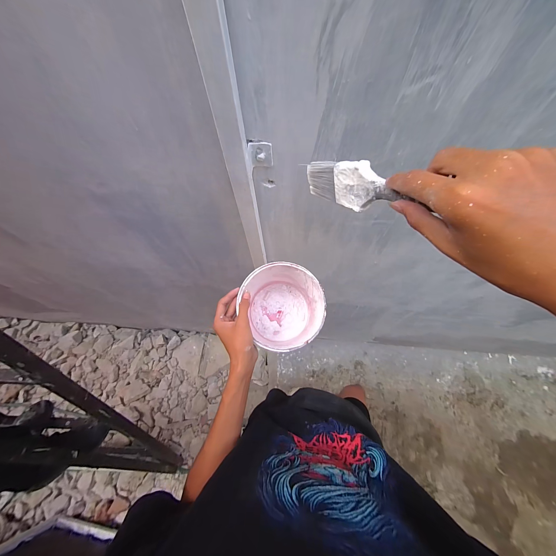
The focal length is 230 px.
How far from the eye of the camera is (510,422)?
1.33m

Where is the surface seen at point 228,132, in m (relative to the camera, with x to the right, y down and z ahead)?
(-0.062, -0.183, 0.294)

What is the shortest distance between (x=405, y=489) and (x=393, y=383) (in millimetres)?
1292

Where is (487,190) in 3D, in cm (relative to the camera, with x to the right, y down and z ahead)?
(11.8, -4.9, 13.1)

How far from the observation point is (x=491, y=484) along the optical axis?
4.059 feet

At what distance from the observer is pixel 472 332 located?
4.712 ft

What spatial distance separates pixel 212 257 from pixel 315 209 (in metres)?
0.35

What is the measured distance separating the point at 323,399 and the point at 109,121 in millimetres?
655

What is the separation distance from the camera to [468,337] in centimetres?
144.9

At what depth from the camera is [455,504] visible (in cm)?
118.8

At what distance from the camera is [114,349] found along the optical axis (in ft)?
5.09

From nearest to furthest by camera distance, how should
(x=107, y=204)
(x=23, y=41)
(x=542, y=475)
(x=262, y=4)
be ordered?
(x=262, y=4) < (x=23, y=41) < (x=107, y=204) < (x=542, y=475)

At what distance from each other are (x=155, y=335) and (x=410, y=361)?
166.8cm

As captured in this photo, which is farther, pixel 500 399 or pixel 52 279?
pixel 500 399

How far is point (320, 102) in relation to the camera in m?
0.29

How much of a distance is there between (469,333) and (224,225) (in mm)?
1658

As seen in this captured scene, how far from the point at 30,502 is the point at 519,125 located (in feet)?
7.25

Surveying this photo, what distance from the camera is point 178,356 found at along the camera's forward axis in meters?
1.53

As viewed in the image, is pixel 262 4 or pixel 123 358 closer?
pixel 262 4

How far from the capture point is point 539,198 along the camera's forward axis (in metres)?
0.13

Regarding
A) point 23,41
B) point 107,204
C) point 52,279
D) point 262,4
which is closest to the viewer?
point 262,4

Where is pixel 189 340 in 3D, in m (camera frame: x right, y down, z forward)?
(-0.590, 0.421, 1.564)

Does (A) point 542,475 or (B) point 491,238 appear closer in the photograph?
(B) point 491,238
